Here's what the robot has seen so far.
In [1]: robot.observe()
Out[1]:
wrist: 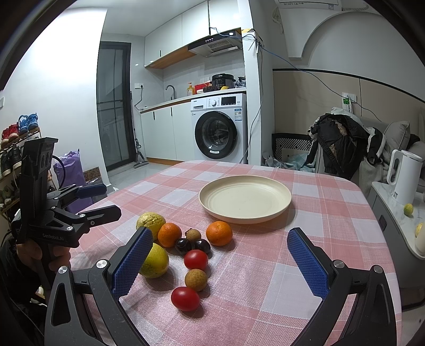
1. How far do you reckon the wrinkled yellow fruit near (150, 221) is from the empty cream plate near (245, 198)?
20.8 centimetres
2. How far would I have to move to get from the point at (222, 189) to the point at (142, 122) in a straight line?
237.6 centimetres
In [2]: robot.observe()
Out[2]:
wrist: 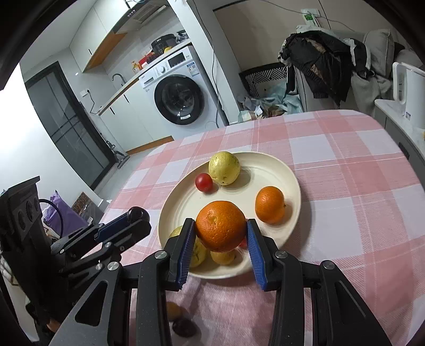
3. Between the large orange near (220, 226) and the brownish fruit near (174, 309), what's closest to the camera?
The large orange
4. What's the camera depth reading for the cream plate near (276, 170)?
21.5 centimetres
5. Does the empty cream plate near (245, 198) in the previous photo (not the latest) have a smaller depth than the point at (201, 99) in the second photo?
Yep
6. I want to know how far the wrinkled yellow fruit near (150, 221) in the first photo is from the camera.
23.2 centimetres
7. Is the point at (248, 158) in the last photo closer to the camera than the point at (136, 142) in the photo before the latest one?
Yep
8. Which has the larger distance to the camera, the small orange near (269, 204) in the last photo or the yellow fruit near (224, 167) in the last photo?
The yellow fruit
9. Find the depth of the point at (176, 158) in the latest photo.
40.2 centimetres
